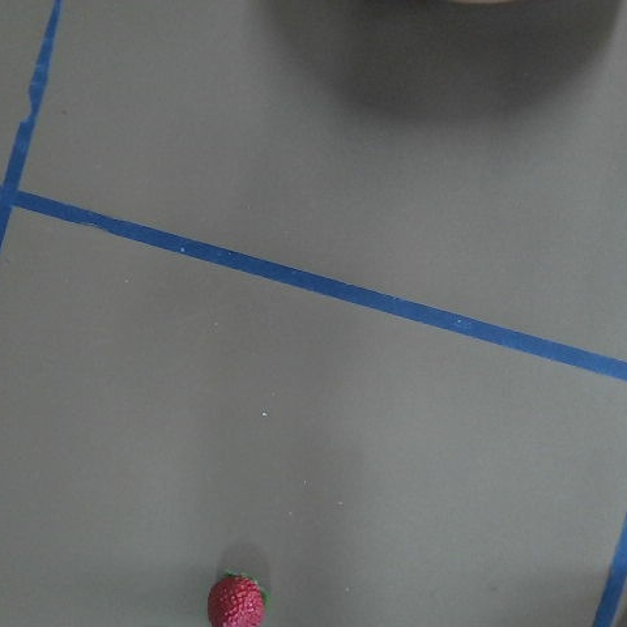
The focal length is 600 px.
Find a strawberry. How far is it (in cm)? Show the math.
Position in the image: (237, 597)
Opposite edges: (208, 600), (264, 600)
Apparent size = 264 - 208 = 56 px
Physical size ≈ 3.1 cm
Depth = focal length × physical size / apparent size = 600 × 3.1 / 56 = 33.2 cm
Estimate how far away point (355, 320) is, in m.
0.343
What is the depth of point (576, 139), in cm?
33.1
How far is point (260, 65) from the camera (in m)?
0.347
